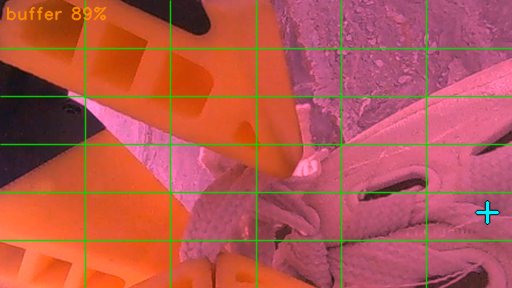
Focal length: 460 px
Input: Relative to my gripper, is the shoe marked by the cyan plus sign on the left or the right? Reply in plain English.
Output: The answer is right.
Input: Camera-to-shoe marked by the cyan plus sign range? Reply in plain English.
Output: 102 millimeters, roughly.
